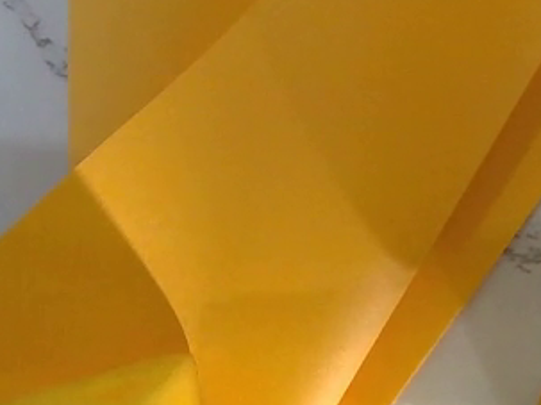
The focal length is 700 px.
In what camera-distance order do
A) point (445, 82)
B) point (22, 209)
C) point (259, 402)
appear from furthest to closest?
1. point (22, 209)
2. point (259, 402)
3. point (445, 82)

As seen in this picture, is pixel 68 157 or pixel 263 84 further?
pixel 68 157

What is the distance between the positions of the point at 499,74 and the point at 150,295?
0.198 ft

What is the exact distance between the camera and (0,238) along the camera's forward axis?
0.12 m

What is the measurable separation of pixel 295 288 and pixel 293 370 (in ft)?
0.04

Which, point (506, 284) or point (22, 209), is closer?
point (506, 284)

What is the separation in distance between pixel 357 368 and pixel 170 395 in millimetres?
23

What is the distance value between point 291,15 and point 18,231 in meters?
0.06

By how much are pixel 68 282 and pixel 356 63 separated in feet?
0.19

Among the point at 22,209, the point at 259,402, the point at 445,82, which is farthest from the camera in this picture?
the point at 22,209

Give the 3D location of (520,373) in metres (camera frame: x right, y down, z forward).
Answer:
(0.032, 0.022, 0.089)

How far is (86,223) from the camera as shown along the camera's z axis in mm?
110

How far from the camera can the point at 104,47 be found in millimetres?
103

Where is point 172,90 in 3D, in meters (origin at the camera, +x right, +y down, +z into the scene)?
(-0.013, -0.015, 0.095)

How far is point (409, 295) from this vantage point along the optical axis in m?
0.09

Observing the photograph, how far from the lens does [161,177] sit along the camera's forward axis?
98 millimetres

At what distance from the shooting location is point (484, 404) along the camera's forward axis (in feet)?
0.30

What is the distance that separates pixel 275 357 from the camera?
97 millimetres

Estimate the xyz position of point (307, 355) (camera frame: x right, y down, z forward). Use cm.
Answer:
(0.5, 2.0, 9.5)

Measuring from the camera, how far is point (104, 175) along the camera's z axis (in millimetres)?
103

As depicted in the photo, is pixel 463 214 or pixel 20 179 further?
pixel 20 179

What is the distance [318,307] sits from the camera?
92 millimetres
